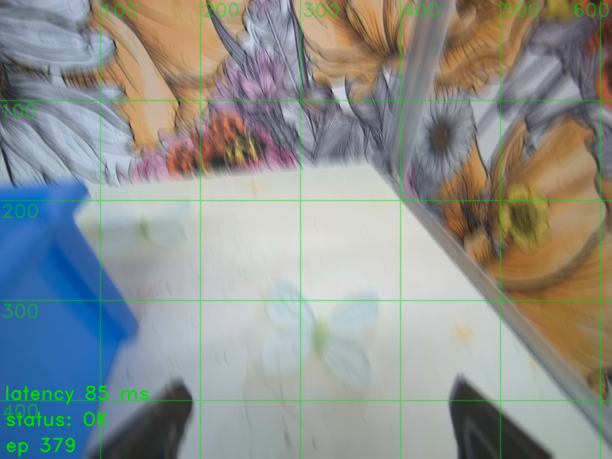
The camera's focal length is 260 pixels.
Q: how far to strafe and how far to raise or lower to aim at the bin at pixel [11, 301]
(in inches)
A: 5.4 inches to the left and 0.5 inches up.
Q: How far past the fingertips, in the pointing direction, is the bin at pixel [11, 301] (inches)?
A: About 1.3 inches.
